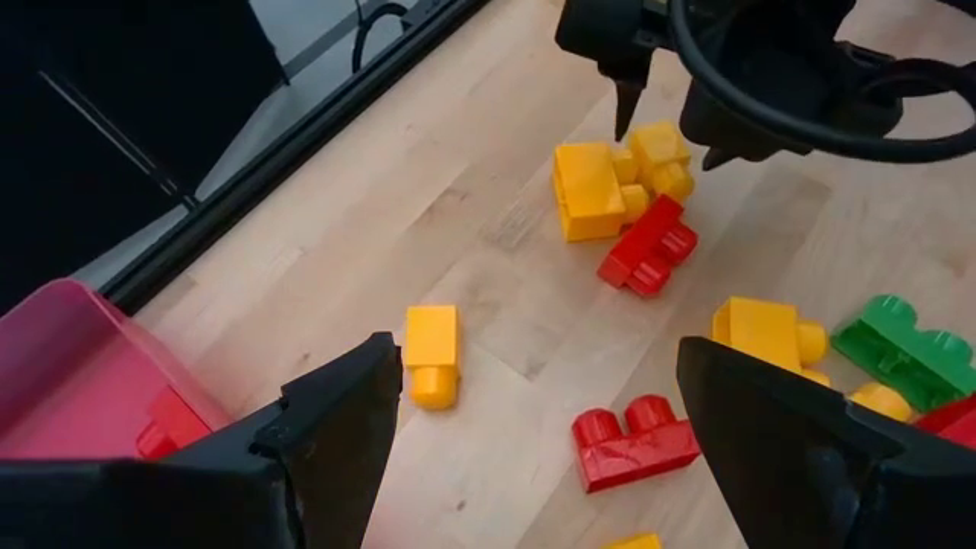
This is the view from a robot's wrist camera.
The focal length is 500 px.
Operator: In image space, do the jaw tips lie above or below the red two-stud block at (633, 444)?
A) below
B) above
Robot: B
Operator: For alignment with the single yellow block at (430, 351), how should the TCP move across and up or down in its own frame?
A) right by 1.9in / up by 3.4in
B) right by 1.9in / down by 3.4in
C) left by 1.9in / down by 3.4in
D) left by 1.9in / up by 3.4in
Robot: C
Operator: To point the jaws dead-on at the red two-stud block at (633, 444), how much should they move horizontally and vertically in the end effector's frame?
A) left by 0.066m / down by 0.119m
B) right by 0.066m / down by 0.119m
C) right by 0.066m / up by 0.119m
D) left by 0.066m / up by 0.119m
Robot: B
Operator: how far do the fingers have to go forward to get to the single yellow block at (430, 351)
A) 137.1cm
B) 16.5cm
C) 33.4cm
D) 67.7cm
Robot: B
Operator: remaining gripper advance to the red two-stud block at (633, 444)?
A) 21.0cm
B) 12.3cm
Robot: B
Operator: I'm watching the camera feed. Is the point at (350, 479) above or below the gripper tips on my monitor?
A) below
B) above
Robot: A
